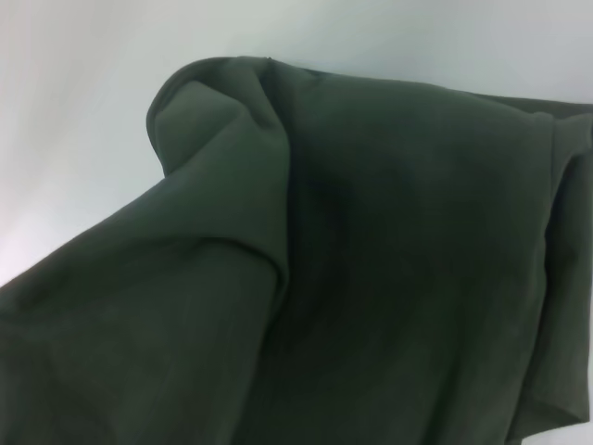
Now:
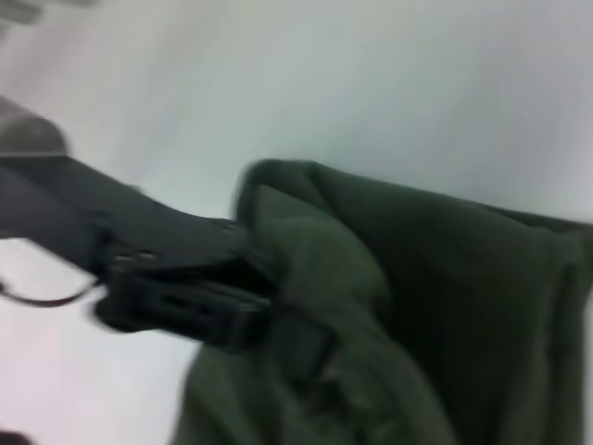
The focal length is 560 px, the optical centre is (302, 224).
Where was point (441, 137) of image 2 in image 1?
[420, 19]
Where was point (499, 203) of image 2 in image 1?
[491, 93]
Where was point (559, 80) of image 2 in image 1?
out of view
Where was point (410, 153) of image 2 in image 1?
[384, 42]
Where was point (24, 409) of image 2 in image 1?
out of view
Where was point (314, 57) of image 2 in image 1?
out of view
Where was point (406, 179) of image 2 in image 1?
[380, 74]
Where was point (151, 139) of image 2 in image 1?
[89, 53]
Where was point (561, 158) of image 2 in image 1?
[564, 31]
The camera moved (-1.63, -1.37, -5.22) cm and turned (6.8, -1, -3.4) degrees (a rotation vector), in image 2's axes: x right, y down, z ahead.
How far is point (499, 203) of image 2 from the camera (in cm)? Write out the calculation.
Match in image 1: (491, 93)
Lens distortion: small
With the camera's turn undone = (491, 93) rotated by (-6.8, 1, 3.4) degrees = (504, 172)
Parallax in y = 172 - 203 = -31 px
Pixels from centre = 172 - 224 = -52 px
Depth = (focal length * move down - pixels from centre * move ahead) / parallax = (560 * (-1.37) - (-52) * (-5.22)) / (-31) = (-767.2 - 271.44) / (-31) = -1038.64 / (-31) = 33.5 cm
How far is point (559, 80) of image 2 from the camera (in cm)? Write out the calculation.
Match in image 1: out of view, so can't triangulate
Estimated depth ≈ 35.0 cm
